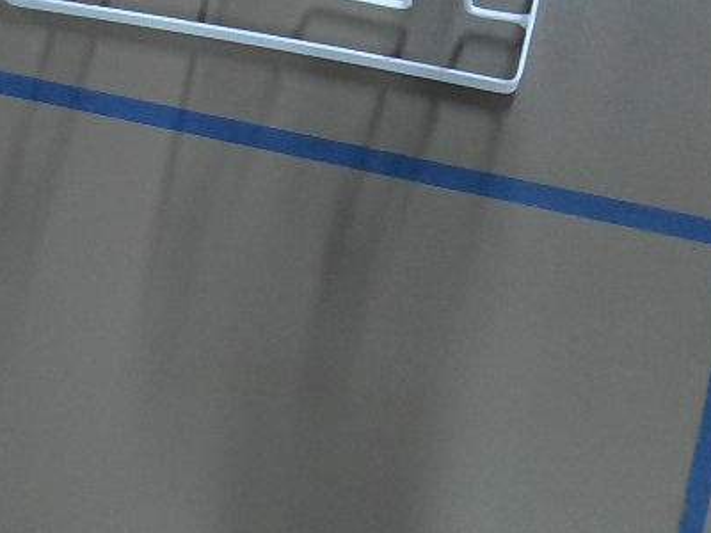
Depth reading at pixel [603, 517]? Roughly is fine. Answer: 33 cm.
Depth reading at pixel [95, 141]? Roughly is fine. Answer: 36 cm.
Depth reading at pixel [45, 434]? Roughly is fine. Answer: 35 cm.
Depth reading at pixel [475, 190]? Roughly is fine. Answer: 34 cm.
